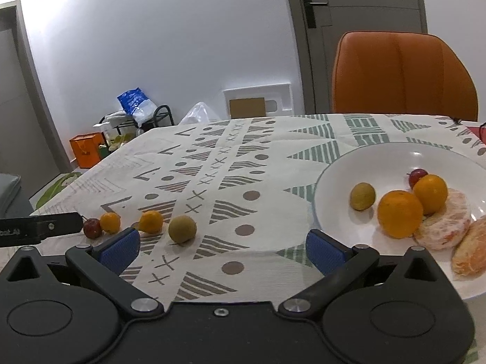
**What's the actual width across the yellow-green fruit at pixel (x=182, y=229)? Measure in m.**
0.028 metres.

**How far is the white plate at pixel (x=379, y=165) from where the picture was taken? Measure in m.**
0.240 metres.

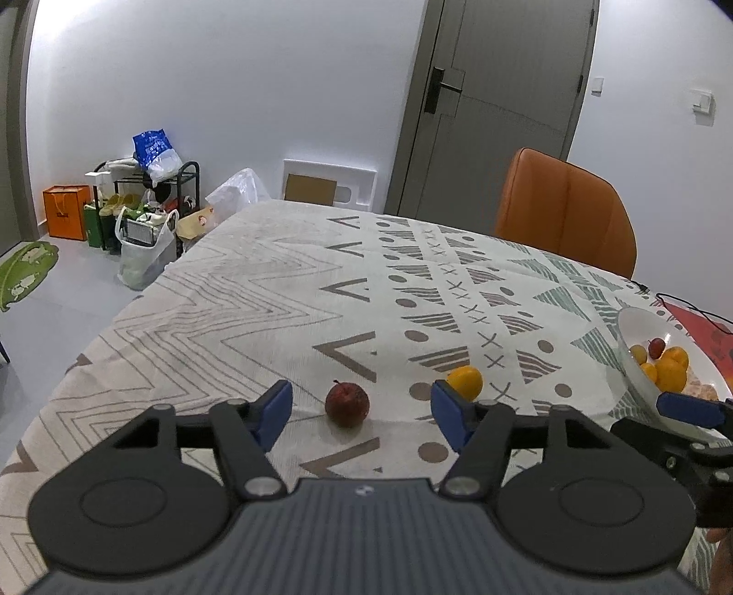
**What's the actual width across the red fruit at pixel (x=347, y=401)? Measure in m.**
0.025 metres.

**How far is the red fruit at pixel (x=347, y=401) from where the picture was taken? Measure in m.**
0.181 metres.

